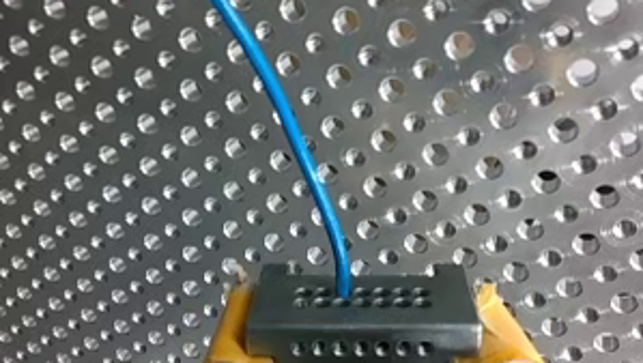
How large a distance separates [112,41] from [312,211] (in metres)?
0.103

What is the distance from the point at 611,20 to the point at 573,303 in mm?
106

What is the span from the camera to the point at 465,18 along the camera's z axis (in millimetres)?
212

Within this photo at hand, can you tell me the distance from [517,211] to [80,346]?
25.2 cm

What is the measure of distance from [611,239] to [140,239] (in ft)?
0.671

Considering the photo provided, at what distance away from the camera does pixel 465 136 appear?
9.09 inches

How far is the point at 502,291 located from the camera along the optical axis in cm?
25.1

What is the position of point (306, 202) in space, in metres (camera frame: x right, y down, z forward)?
(-0.006, 0.009, 0.265)

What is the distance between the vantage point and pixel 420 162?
23.9cm

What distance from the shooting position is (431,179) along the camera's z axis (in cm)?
24.1

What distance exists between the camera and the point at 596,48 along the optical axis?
0.202m

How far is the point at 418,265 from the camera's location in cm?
26.0

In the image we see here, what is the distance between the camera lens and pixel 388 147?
24.3 cm

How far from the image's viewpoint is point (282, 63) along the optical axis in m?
0.244

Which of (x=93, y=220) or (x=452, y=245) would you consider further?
(x=93, y=220)

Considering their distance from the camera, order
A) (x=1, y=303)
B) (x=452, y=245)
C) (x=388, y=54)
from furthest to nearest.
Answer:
(x=1, y=303) → (x=452, y=245) → (x=388, y=54)

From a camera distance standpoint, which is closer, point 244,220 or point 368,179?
point 368,179

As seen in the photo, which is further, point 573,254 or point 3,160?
point 3,160

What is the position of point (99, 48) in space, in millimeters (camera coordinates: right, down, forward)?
(-88, -53, 268)

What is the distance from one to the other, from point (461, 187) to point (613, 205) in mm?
53

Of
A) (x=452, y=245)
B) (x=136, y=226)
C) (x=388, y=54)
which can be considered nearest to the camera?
(x=388, y=54)

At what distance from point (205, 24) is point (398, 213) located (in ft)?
0.335

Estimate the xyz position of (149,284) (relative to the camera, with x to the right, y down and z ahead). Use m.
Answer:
(-0.084, 0.050, 0.318)
